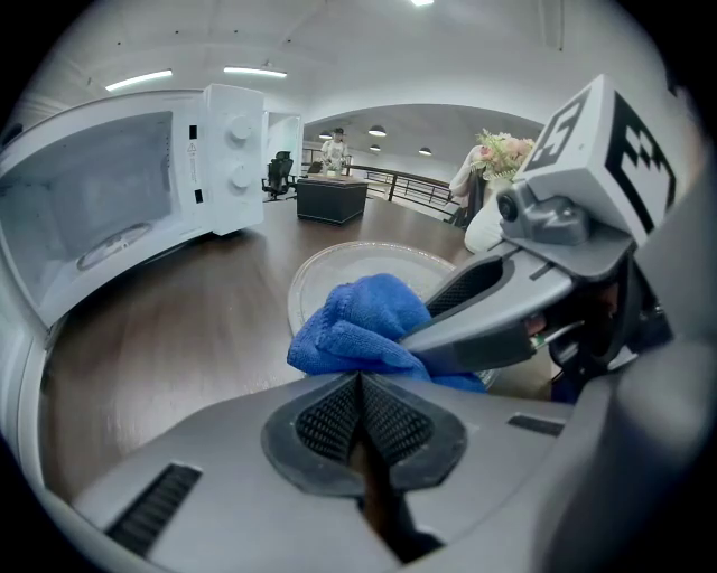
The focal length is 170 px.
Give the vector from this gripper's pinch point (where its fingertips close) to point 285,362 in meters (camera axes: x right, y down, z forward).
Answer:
(-0.064, 0.006, 0.010)

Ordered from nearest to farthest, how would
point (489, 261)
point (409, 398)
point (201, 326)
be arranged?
point (409, 398) → point (489, 261) → point (201, 326)

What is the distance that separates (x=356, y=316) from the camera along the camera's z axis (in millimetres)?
103

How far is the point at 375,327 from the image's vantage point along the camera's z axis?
102 millimetres

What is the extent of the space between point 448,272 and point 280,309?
0.25 m

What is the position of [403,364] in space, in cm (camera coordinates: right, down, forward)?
(2.4, 4.0, 8.0)

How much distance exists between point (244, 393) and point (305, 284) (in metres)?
0.12

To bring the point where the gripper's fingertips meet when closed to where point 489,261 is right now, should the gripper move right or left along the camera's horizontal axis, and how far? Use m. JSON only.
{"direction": "right", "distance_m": 0.084}

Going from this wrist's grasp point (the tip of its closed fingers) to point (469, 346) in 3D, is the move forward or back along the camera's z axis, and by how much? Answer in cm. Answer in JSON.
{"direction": "back", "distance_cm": 4.2}

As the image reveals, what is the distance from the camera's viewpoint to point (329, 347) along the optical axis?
0.287 ft

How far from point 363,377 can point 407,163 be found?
5.37 metres

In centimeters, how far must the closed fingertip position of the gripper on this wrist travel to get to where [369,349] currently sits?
3.5

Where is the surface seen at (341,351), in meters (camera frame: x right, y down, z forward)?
(-0.009, 0.035, 0.086)

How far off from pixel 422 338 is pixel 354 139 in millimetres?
5895

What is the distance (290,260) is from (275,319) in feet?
0.37

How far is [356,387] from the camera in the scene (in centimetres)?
9.7

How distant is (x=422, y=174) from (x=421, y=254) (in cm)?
502.4

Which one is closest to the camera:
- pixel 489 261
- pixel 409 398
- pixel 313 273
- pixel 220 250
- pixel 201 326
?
pixel 409 398

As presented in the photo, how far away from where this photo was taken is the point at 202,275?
0.18m

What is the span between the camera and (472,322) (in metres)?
0.07

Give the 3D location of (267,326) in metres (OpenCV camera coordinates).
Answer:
(-0.083, 0.037, 0.143)

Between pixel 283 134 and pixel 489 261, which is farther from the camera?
pixel 283 134

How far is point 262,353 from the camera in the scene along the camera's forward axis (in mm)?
121

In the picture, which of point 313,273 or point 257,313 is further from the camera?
point 313,273

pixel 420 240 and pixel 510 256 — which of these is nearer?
pixel 510 256

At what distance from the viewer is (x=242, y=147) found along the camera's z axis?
0.19 meters

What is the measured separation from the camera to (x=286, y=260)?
0.24 m
